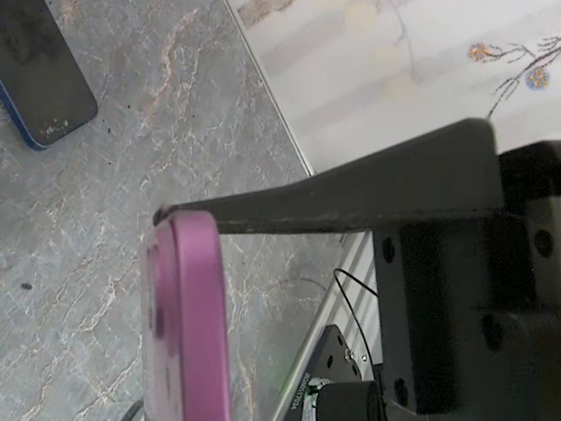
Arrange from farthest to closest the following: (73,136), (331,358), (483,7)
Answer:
(483,7) > (331,358) > (73,136)

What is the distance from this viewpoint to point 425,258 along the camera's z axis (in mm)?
169

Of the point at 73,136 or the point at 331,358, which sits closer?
the point at 73,136

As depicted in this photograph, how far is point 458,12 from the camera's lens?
0.628 meters

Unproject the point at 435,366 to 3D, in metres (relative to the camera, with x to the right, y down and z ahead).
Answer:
(0.041, 0.041, 0.165)

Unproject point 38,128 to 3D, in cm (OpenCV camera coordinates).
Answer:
(-16.0, -5.0, 31.9)

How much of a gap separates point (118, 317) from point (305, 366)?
0.774 ft

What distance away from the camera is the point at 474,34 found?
24.95 inches

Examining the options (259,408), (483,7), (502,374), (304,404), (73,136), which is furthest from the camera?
(483,7)

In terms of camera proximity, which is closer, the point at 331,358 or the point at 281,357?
the point at 281,357

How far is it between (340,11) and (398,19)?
0.067 m

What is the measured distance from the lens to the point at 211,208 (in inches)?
4.98

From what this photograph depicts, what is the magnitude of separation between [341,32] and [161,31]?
0.897ft

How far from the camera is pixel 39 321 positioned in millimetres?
297

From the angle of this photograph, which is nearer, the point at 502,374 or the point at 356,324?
the point at 502,374

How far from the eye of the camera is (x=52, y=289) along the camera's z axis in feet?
1.017

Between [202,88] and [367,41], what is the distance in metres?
0.253

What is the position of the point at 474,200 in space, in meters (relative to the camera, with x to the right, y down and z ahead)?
(0.040, -0.003, 0.127)

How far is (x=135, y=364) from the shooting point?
14.01 inches

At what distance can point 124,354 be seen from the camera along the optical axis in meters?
0.349

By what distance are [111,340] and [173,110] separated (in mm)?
206

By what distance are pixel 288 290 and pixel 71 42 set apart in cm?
30.9

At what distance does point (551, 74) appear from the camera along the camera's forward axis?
0.631m
